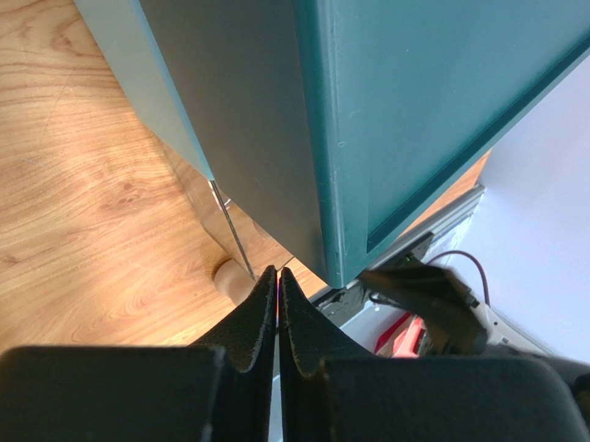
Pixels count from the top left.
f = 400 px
[INFO] the point at <357, 267> distance from lens: 0.142 m.
[INFO] the point at <541, 287> distance from lens: 0.852 m.
[INFO] 3D distance between the point at <471, 27> and the point at <120, 226>: 0.235 m.
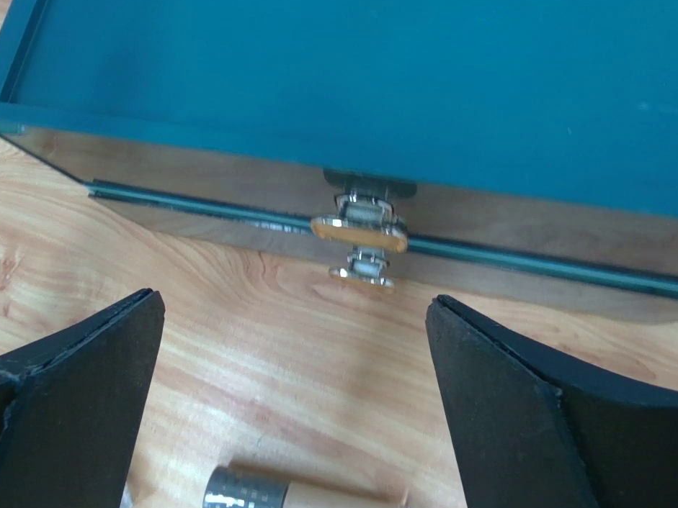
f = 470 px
[INFO] the point at <211, 31> distance from lens: 0.176 m.
[INFO] the point at <535, 207> distance from lens: 0.158 m.
[INFO] 3D distance between the point at <248, 326> and the point at <553, 79>: 0.226 m.
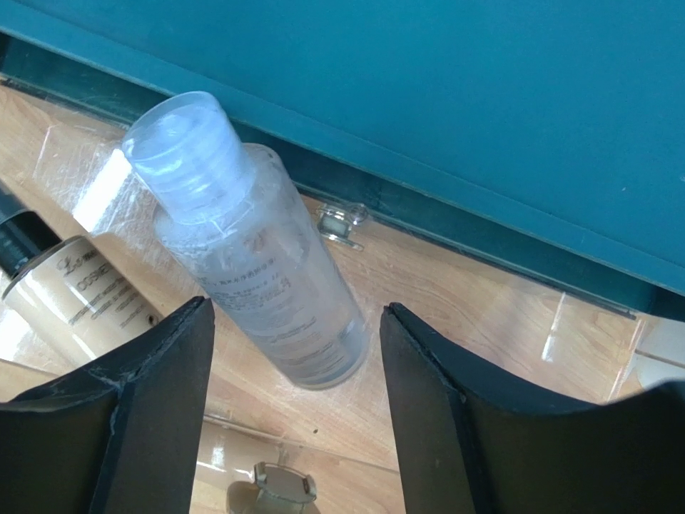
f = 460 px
[INFO] the point at <568, 32> distance from lens: 0.146 m.
[INFO] the point at <19, 113> distance from lens: 0.248 m.
[INFO] 3D distance between the point at <123, 173> and the point at <298, 250>: 0.172 m.
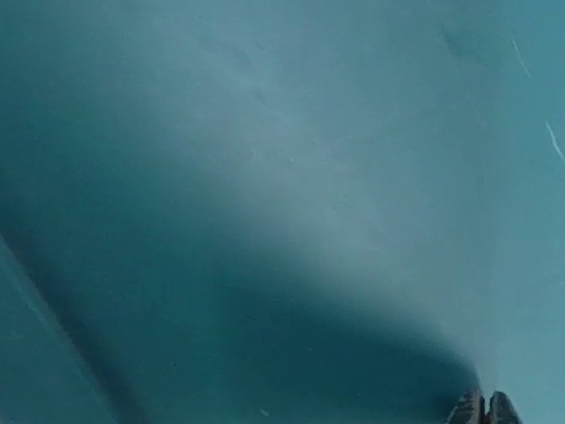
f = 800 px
[INFO] the point at <476, 109> distance from lens: 0.125 m.
[INFO] the point at <470, 30> distance from lens: 0.121 m.
[INFO] 3D distance between the point at <262, 321> and the point at <555, 158>: 0.057 m.
